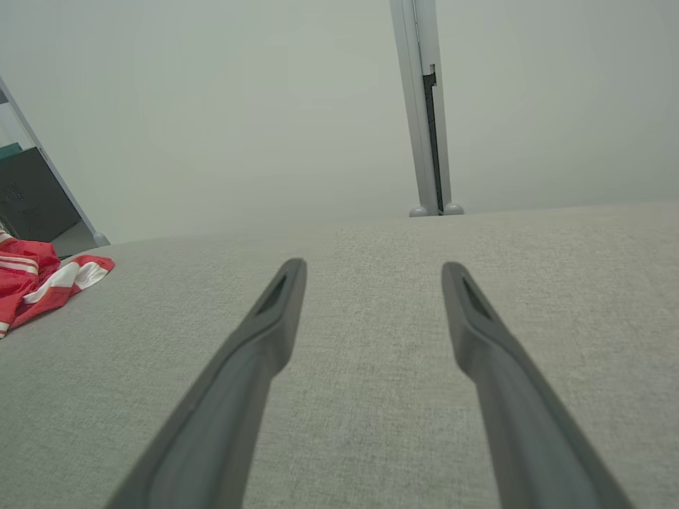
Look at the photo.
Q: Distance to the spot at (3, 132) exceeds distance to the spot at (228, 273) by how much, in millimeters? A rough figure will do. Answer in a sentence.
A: Measured from the camera, the spot at (3, 132) sits behind the spot at (228, 273) by 2220 mm.
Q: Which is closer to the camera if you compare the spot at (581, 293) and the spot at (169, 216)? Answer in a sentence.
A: Comparing how far the spot at (581, 293) and the spot at (169, 216) are from the camera, the nearer is the spot at (581, 293).
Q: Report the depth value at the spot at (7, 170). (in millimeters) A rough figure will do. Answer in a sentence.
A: The range from the camera to the spot at (7, 170) is 1768 mm.
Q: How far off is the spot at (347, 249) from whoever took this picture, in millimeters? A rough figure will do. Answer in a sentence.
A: From where the picture was taken, the spot at (347, 249) is about 374 mm away.
